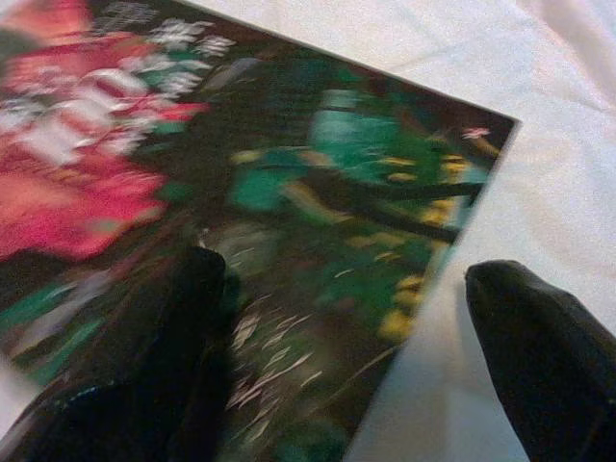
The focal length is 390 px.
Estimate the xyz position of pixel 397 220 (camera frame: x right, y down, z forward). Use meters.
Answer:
(0.025, -0.003, 0.117)

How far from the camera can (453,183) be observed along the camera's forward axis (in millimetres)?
124

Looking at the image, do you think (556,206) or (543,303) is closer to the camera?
(543,303)

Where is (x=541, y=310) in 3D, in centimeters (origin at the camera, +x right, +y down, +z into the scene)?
(4.1, 1.4, 7.1)

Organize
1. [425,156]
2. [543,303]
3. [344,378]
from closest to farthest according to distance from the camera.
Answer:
1. [543,303]
2. [344,378]
3. [425,156]

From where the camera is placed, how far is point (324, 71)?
144mm

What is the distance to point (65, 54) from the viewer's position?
15.5 centimetres

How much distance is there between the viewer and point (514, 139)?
0.423ft

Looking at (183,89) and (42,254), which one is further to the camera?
(183,89)

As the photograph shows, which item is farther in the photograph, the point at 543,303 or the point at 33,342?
the point at 33,342

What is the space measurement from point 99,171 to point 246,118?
0.051m

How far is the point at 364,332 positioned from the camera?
103 mm

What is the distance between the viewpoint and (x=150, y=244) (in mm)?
114

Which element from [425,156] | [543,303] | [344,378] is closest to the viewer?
[543,303]

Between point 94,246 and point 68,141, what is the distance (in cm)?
4.6

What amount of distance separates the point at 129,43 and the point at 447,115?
0.125m

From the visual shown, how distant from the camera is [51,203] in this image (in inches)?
4.80

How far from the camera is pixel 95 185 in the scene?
125mm

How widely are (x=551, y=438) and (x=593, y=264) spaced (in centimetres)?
7.1

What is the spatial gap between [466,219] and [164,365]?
0.302 ft

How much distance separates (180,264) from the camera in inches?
3.21

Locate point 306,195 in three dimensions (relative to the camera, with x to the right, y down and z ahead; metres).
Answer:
(-0.002, -0.011, 0.120)

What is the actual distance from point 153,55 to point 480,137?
0.409ft
